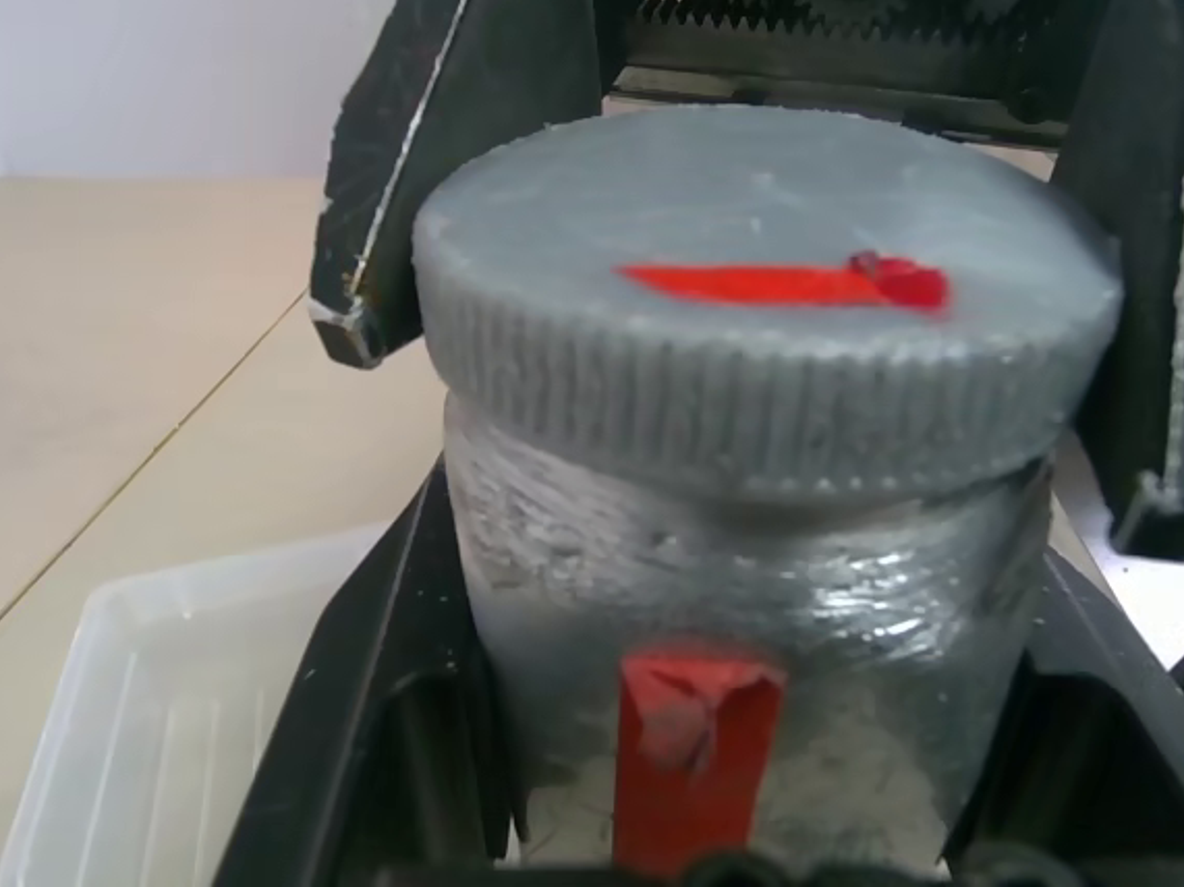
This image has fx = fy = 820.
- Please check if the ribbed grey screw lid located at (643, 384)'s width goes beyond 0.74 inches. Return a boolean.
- True
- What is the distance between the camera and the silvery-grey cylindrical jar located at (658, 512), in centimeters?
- 5.3 centimeters
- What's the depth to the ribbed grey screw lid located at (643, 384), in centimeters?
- 4.9 centimeters
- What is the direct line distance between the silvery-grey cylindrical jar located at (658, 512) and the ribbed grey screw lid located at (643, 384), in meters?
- 0.009 meters
